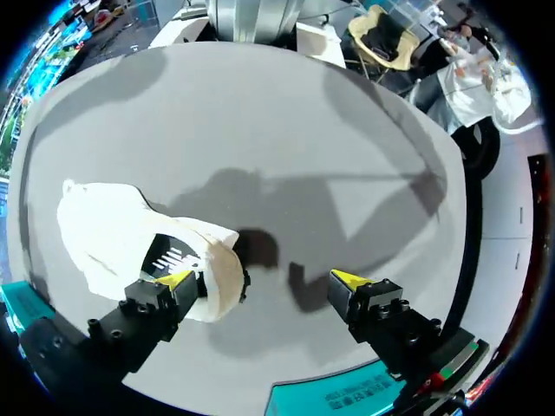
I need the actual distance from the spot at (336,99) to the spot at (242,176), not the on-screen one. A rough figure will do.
21 cm.
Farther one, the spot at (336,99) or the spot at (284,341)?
The spot at (336,99).
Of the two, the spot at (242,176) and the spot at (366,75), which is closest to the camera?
The spot at (242,176).
